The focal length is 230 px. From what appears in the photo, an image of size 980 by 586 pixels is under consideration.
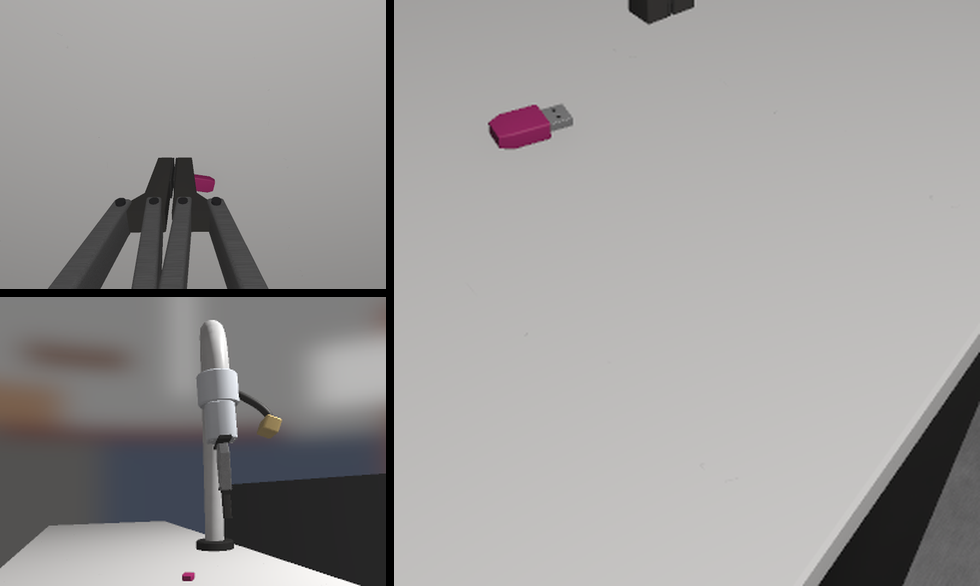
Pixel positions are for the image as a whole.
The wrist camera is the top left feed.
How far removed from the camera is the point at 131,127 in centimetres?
23.4

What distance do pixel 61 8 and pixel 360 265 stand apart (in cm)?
46.4

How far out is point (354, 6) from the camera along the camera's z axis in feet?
0.661

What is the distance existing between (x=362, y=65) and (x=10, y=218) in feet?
1.361

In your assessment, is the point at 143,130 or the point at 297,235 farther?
the point at 297,235

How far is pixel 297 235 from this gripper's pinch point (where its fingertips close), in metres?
0.230

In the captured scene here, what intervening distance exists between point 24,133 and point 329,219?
362 mm

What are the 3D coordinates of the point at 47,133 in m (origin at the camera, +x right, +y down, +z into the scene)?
(-0.149, -0.011, 0.234)

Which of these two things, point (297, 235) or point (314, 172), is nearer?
point (314, 172)

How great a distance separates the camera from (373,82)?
0.742 ft

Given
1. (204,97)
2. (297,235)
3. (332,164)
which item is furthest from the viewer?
(297,235)

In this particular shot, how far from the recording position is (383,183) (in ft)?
0.888

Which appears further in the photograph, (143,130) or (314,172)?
(314,172)

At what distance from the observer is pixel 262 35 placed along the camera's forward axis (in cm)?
20.7

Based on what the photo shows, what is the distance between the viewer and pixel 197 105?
228mm

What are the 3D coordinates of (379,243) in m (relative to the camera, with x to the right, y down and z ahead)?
(0.248, 0.132, 0.305)

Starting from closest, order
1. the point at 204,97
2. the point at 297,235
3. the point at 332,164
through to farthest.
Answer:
the point at 204,97, the point at 332,164, the point at 297,235

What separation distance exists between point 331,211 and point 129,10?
1.024ft

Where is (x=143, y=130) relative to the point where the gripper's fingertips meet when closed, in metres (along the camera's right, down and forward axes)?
(-0.039, -0.028, 0.085)

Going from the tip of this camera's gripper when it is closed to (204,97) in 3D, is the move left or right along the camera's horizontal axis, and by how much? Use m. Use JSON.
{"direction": "right", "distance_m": 0.023}

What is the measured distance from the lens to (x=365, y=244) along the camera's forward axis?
0.305m

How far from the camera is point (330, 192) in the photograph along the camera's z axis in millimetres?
273

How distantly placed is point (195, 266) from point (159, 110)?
216 mm

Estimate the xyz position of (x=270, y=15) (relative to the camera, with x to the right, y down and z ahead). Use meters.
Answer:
(0.069, -0.113, 0.202)

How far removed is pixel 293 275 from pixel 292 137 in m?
0.210

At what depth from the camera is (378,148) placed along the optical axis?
0.253 m

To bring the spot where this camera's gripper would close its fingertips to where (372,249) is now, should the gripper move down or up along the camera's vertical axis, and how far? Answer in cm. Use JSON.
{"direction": "down", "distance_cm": 12.8}
